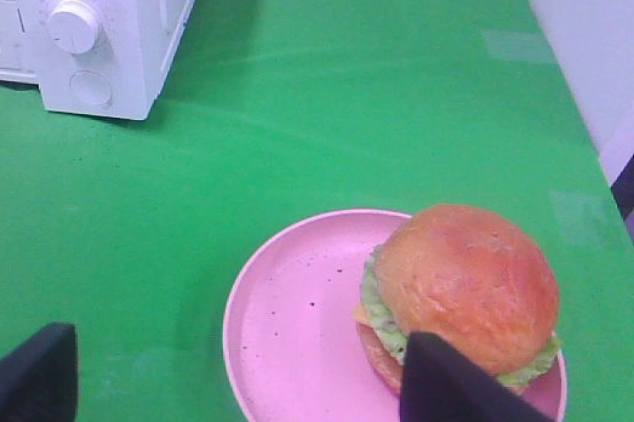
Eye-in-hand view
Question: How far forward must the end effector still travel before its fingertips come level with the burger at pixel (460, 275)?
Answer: 186 mm

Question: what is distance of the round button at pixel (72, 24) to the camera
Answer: 445 mm

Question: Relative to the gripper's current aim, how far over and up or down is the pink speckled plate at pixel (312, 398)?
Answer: 45 mm to the right and 174 mm down

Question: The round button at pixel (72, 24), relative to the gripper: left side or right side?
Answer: left

